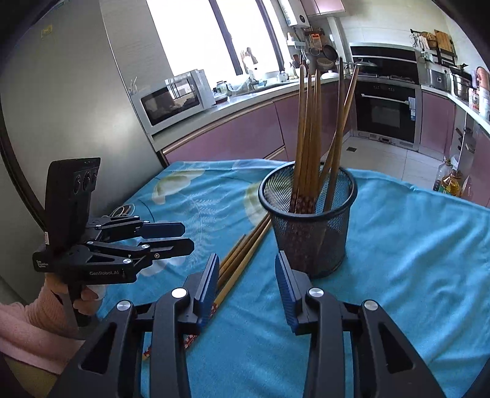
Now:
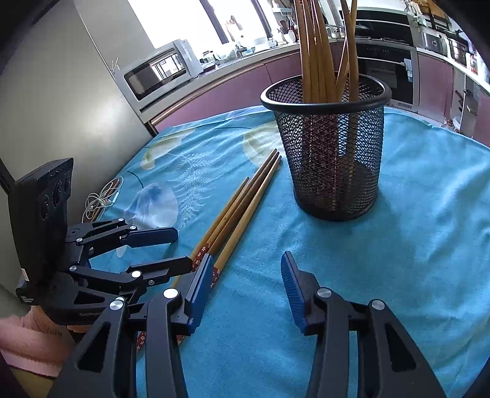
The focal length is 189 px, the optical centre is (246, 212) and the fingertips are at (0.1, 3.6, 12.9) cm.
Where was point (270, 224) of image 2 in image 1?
[257, 275]
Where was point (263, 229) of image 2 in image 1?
[252, 278]
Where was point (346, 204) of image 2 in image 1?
[314, 268]
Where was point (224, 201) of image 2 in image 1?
[224, 251]
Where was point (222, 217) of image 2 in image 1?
[223, 265]
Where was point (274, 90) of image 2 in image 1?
[270, 179]
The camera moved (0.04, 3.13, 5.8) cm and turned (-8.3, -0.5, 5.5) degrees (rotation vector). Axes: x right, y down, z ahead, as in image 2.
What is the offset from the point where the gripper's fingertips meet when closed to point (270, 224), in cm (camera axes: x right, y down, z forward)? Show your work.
Match in image 1: (257, 275)
Lens distortion: too large to triangulate
Depth by eye ≈ 16.5 cm
Right of the camera = (x − centre x) × depth / focal length = (270 − 246) × 16.5 / 189 = 2.1 cm
Down from the camera = (y − centre y) × depth / focal length = (224 − 212) × 16.5 / 189 = 1.0 cm
From the fingertips = (right, down, depth) − fingertips = (2.1, 1.0, 16.5) − (0.1, 3.6, 12.9) = (2.0, -2.6, 3.6) cm
Would closing now pinch that exact spot? no
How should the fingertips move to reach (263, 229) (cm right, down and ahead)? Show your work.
Match in image 1: (252, 278)
Lens distortion: too large to triangulate
Depth by eye ≈ 16.4 cm
Right of the camera = (x − centre x) × depth / focal length = (263 − 246) × 16.4 / 189 = 1.5 cm
Down from the camera = (y − centre y) × depth / focal length = (229 − 212) × 16.4 / 189 = 1.5 cm
From the fingertips = (right, down, depth) − fingertips = (1.5, 1.5, 16.4) − (0.1, 3.6, 12.9) = (1.4, -2.1, 3.5) cm
Would closing now pinch that exact spot? no
